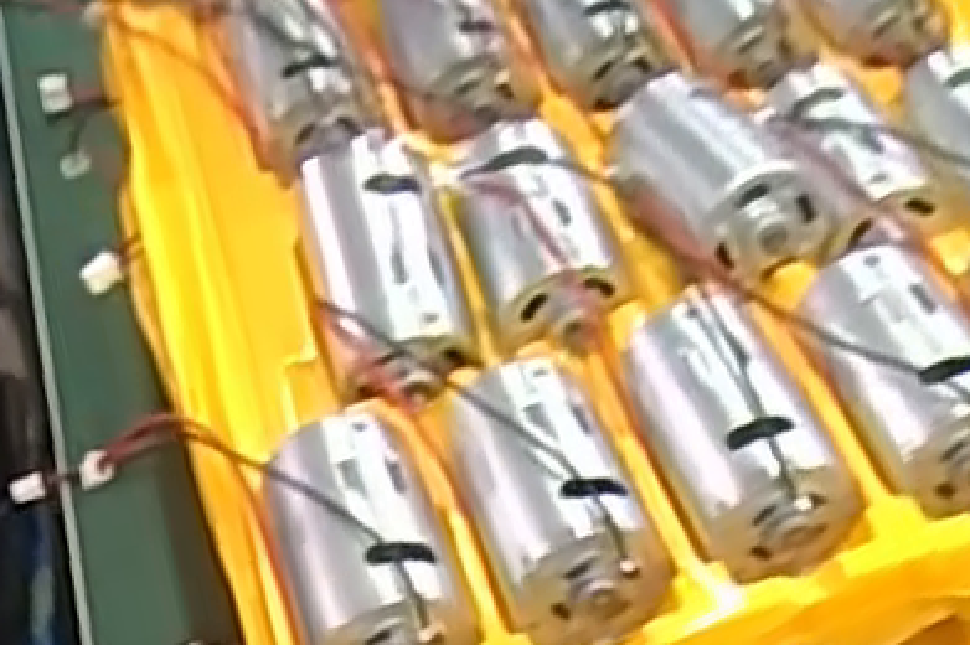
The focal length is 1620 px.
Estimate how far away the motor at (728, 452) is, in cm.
35.1
